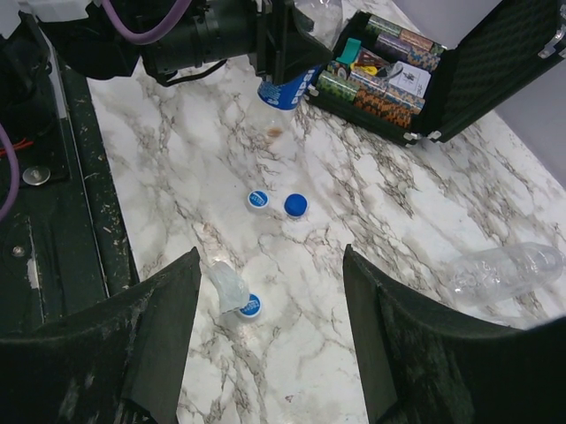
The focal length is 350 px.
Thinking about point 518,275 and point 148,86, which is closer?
point 518,275

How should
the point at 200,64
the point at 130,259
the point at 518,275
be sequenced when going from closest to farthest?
the point at 200,64 → the point at 130,259 → the point at 518,275

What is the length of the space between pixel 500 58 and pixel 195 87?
0.47 m

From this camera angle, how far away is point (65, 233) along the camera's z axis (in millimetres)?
406

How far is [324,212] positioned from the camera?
0.49 m

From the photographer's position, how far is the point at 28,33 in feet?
1.20

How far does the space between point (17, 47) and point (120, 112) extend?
16.3 centimetres

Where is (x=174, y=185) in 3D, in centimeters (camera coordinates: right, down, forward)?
(-14.8, -3.9, 46.5)

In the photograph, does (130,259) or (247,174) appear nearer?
(130,259)

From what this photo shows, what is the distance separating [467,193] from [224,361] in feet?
1.48

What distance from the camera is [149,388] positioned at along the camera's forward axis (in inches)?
3.65

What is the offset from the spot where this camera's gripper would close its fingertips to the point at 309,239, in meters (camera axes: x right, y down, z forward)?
(0.039, 0.015, 0.311)

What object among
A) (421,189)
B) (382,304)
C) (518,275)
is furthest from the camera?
(421,189)

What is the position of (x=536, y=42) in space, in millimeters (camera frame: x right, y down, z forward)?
(306, -208, 418)

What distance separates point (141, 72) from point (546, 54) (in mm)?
559

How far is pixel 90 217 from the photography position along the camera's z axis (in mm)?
425

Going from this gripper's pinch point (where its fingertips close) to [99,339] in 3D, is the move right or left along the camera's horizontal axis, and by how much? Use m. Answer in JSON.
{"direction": "left", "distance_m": 0.031}

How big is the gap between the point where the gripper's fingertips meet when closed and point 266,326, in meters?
0.27

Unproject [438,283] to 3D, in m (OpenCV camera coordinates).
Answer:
(0.205, 0.094, 0.463)

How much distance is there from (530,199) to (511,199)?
0.127 ft

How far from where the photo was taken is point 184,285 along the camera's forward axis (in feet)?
0.41

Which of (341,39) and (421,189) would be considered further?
(341,39)

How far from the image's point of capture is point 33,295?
0.36 metres

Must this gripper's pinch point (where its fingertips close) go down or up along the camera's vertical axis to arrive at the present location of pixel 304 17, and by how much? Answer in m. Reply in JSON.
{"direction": "up", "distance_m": 0.235}

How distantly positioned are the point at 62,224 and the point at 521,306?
23.74 inches

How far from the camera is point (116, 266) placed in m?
0.40

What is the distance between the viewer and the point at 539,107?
2.045ft
